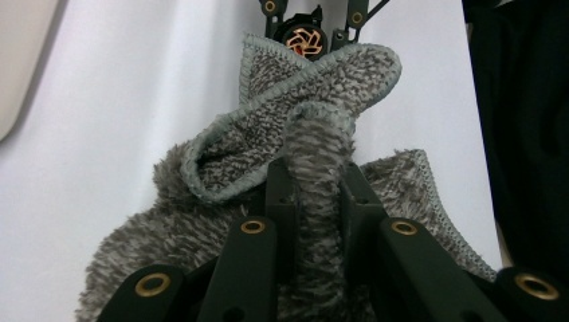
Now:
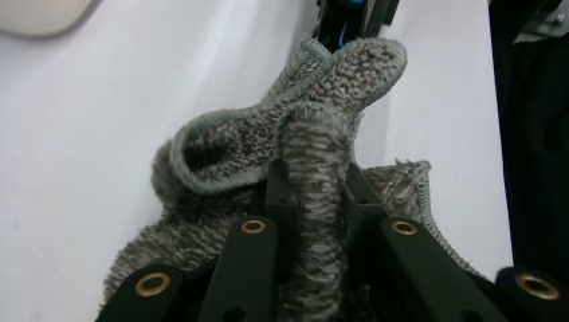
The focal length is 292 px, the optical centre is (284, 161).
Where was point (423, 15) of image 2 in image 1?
[389, 33]
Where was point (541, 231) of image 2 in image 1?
[544, 241]
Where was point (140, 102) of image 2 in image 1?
[101, 204]
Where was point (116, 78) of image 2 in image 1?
[71, 181]
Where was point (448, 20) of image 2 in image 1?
[419, 34]
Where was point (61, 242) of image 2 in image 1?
out of view
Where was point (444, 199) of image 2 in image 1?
hidden
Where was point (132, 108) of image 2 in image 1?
[94, 212]
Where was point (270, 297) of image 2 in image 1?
on the gripper
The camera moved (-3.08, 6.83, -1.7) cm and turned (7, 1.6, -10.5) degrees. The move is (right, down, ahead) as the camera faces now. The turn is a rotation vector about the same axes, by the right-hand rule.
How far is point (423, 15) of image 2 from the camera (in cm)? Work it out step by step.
In image 1: (389, 33)
Lens distortion: small
Without the rotation = (389, 33) rotated by (-7, -1.6, 10.5) degrees = (393, 94)
Disparity in y = 94 - 15 = 79 px
Pixels from centre = 94 - 161 = -67 px
Depth = (focal length × move down - pixels from centre × move ahead) / disparity = (292 × 6.83 - (-67) × (-1.7)) / 79 = (1994.36 - 113.9) / 79 = 1880.46 / 79 = 23.8 cm
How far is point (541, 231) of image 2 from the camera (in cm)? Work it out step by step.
In image 1: (544, 241)
Lens distortion: small
Without the rotation = (544, 241) rotated by (-7, -1.6, 10.5) degrees = (520, 326)
Disparity in y = 326 - 231 = 95 px
Pixels from centre = 326 - 161 = 165 px
Depth = (focal length × move down - pixels from centre × move ahead) / disparity = (292 × 6.83 - 165 × (-1.7)) / 95 = (1994.36 - (-280.5)) / 95 = 2274.86 / 95 = 23.9 cm
